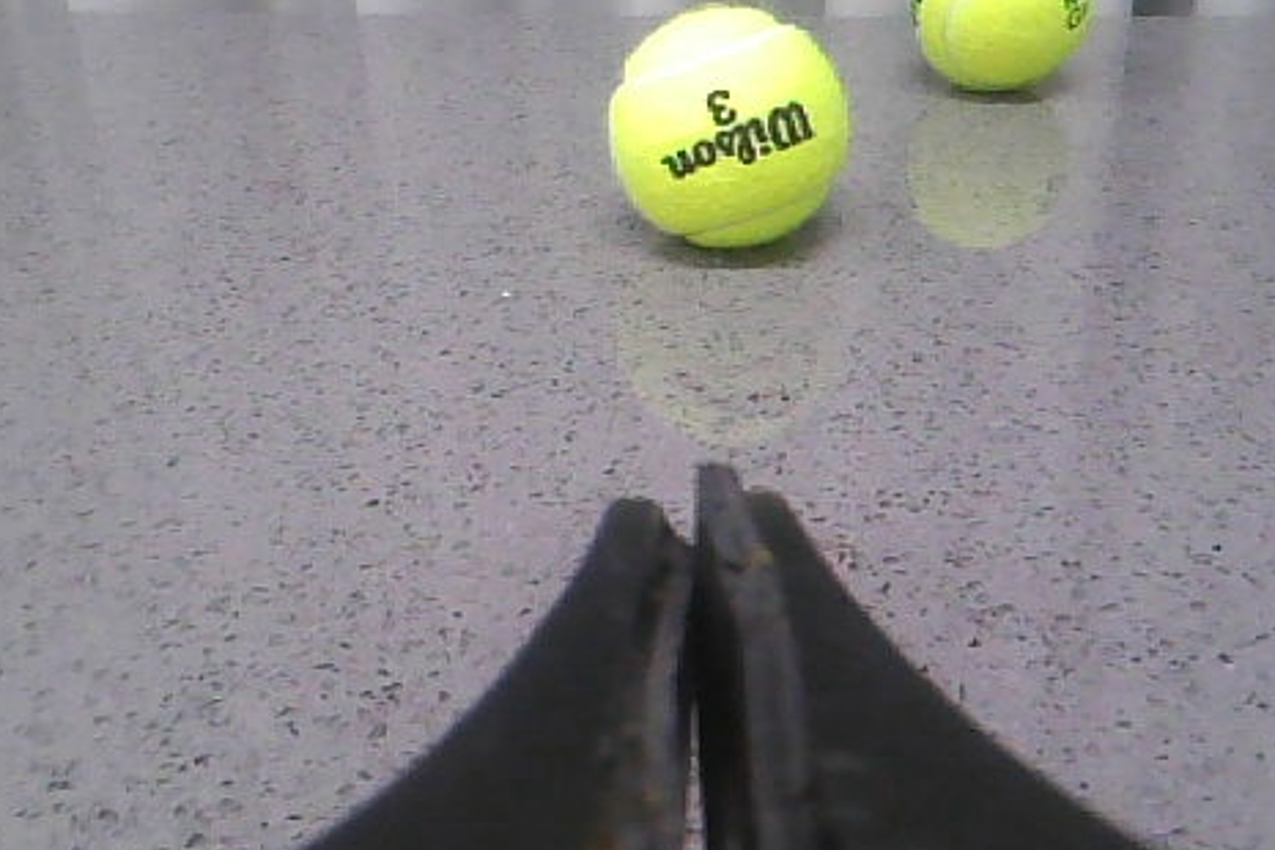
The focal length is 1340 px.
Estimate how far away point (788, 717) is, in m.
0.079
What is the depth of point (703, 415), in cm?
30.5
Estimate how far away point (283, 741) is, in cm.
21.5
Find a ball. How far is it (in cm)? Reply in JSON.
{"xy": [730, 108], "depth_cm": 35.7}
